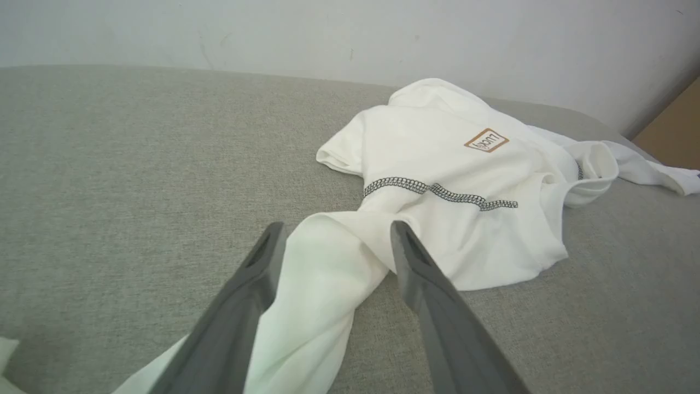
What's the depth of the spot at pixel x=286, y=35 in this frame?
47.0 cm
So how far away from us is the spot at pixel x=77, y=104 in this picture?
23.9 cm
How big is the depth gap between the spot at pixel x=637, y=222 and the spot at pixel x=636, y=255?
3.9 cm
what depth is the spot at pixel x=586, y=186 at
20.9 cm
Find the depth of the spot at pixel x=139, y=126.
22.7 cm
